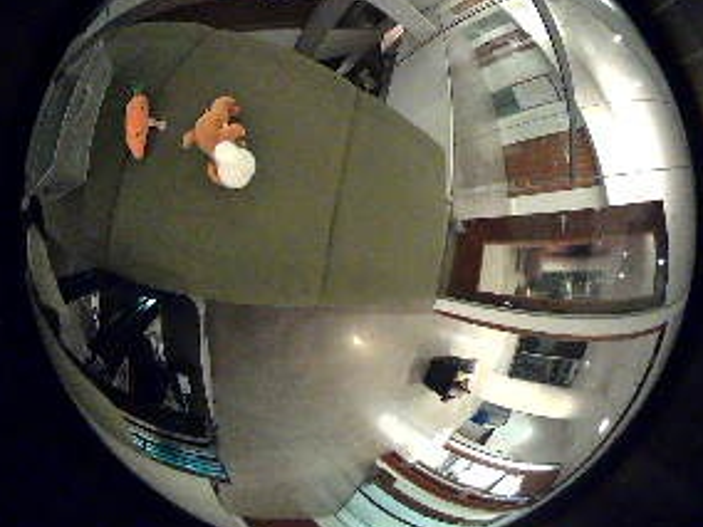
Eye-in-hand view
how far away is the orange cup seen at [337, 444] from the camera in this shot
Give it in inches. not in the image
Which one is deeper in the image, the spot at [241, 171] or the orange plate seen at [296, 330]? not in view
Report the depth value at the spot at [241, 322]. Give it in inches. around 31.9 inches
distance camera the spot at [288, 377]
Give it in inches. around 38.1 inches
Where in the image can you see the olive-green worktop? [310, 216]
